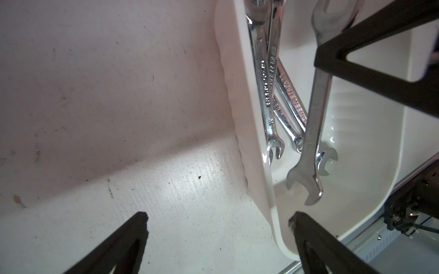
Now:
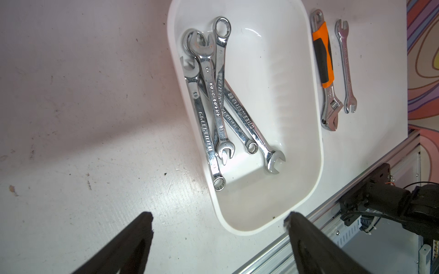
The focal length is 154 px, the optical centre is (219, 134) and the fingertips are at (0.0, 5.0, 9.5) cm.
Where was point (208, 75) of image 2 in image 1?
[260, 49]
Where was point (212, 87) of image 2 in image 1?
[263, 66]
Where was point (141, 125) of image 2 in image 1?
[171, 117]
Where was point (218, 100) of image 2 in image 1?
[269, 84]
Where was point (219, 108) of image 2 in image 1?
[270, 95]
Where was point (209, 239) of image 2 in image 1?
[245, 248]
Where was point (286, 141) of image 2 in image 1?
[341, 136]
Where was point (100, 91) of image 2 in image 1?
[119, 71]
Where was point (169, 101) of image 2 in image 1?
[206, 85]
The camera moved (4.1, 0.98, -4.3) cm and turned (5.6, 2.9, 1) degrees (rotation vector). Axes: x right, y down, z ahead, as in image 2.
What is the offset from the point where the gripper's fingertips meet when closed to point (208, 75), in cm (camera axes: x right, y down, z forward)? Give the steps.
In image 1: (260, 49)
Lens distortion: small
Without the rotation = (260, 49) rotated by (-5.6, -2.9, -1) degrees = (249, 68)
Parallax in x = 249 − 208 = 41 px
Pixels from centre = 249 − 219 = 30 px
Depth = (focal length × move right − pixels from centre × move ahead) ÷ parallax = (154 × 4.1 − 30 × (-4.3)) ÷ 41 = (631.4 − (-129)) ÷ 41 = 760.4 ÷ 41 = 18.5 cm
Right of the camera ≈ -1.3 cm
Down from the camera ≈ -6.7 cm
From the fingertips = (right, down, depth) − fingertips = (-1.3, -6.7, 18.5) − (0.0, 5.0, 9.5) = (-1.3, -11.7, 9.0) cm
Between the fingers? no
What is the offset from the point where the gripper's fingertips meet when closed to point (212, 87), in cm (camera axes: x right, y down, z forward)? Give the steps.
In image 1: (263, 66)
Lens distortion: small
Without the rotation = (263, 66) rotated by (-5.6, -2.9, -1) degrees = (252, 83)
Parallax in x = 252 − 212 = 40 px
Pixels from centre = 252 − 219 = 33 px
Depth = (focal length × move right − pixels from centre × move ahead) ÷ parallax = (154 × 4.1 − 33 × (-4.3)) ÷ 40 = (631.4 − (-141.9)) ÷ 40 = 773.3 ÷ 40 = 19.3 cm
Right of the camera ≈ -0.9 cm
Down from the camera ≈ -5.6 cm
From the fingertips = (right, down, depth) − fingertips = (-0.9, -5.6, 19.3) − (0.0, 5.0, 9.5) = (-0.9, -10.6, 9.8) cm
Between the fingers? no
